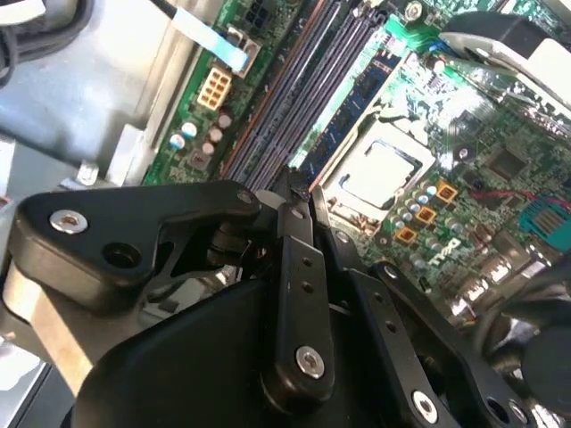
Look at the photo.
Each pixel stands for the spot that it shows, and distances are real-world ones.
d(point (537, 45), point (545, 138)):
117mm
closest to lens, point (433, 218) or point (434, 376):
point (434, 376)
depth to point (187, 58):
186mm
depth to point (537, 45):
116mm
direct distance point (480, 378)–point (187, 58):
187mm
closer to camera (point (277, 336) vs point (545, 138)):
point (277, 336)
